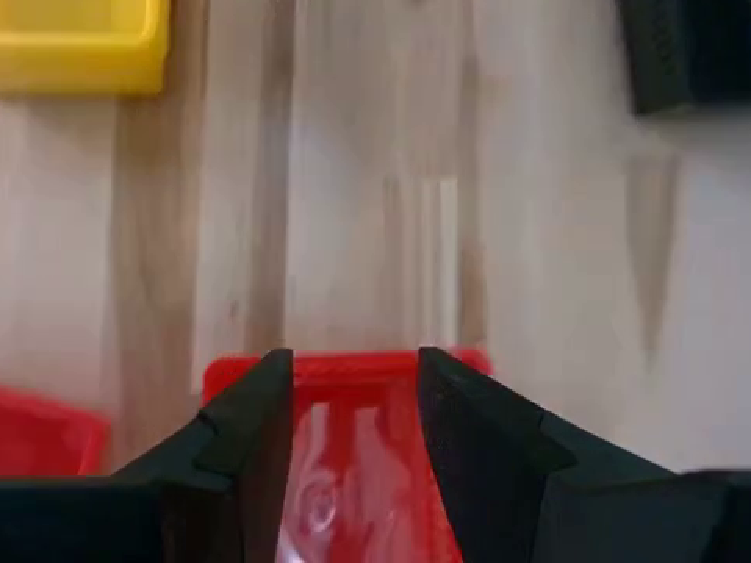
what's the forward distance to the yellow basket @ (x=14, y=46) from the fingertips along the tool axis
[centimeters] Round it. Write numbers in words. Eleven centimetres
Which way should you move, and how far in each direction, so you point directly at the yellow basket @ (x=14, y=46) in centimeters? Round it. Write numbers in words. Left twelve centimetres and up eight centimetres
